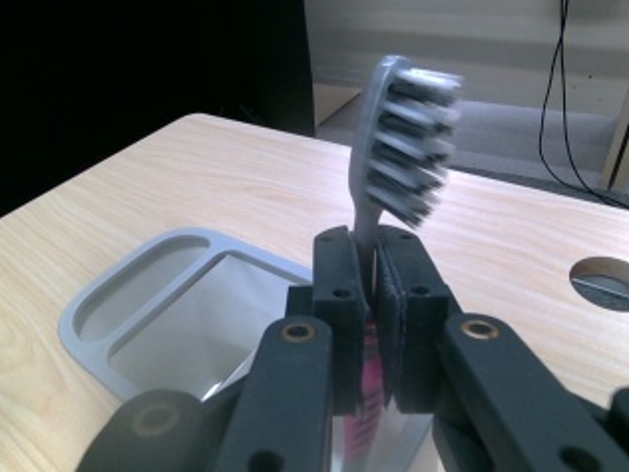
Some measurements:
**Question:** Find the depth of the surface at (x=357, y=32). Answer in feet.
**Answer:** ~5.0 ft

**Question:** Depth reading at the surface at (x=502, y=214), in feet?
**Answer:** ~1.2 ft

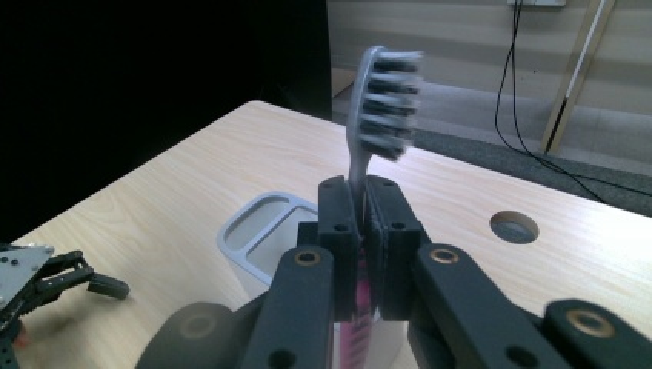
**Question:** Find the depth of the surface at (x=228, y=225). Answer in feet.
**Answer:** ~0.9 ft

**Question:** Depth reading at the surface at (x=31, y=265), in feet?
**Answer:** ~0.9 ft

